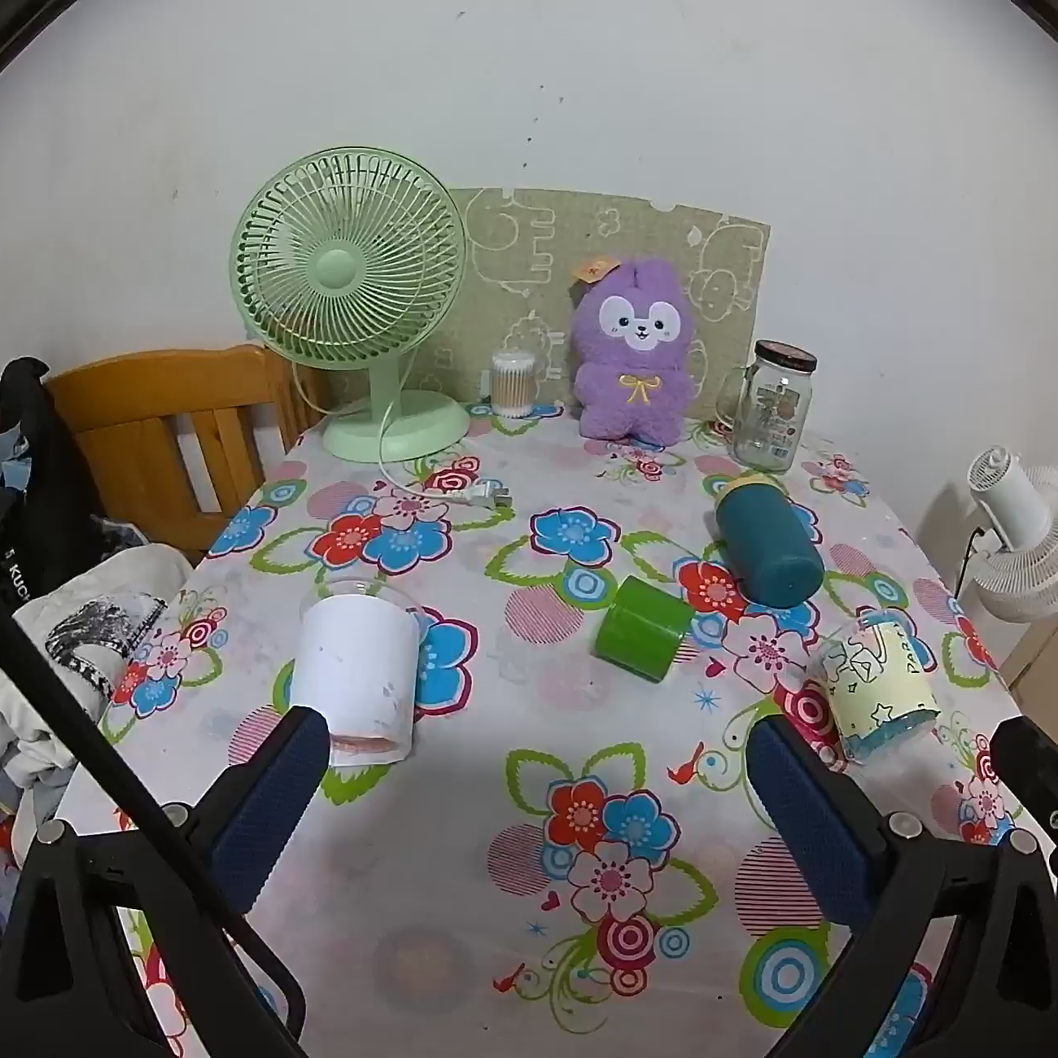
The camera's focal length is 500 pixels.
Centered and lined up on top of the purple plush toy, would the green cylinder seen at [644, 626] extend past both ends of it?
no
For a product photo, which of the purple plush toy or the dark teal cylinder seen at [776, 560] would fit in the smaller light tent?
the dark teal cylinder
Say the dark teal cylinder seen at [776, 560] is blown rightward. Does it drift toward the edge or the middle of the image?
the edge
